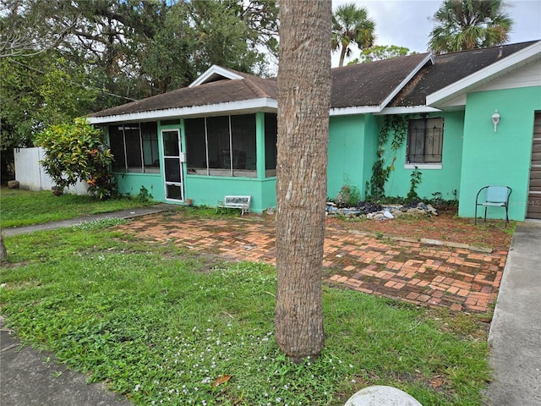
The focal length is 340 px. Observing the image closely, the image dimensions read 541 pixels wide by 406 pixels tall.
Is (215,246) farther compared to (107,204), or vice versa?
(107,204)

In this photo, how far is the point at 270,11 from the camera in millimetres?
18953

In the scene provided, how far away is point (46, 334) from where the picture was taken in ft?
9.54

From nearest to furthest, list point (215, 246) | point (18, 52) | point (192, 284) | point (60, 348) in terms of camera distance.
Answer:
1. point (60, 348)
2. point (192, 284)
3. point (215, 246)
4. point (18, 52)

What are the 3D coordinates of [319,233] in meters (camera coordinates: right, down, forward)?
(0.33, 0.20, 2.27)

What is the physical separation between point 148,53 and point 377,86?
10.8m

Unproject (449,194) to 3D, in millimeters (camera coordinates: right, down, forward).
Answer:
(4498, -223, 8672)

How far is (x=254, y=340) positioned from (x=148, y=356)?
2.61ft

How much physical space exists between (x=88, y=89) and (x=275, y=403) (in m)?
12.2

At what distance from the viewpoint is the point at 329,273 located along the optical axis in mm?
4312

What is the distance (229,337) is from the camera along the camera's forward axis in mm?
2766

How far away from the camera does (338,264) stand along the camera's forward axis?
4.65 m

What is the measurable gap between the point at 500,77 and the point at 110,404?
306 inches

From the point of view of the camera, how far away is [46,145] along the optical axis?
33.1ft

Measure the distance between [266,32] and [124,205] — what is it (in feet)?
47.9

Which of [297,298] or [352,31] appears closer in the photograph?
[297,298]

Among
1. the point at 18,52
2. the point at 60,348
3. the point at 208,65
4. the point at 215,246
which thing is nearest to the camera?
the point at 60,348

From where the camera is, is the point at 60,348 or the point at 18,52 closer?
the point at 60,348

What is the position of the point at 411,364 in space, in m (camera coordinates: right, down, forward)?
(0.99, 1.14, 2.43)

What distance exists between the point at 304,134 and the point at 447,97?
6.29 meters

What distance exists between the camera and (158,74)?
15016mm

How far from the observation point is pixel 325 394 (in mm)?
2135

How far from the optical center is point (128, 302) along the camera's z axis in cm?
344
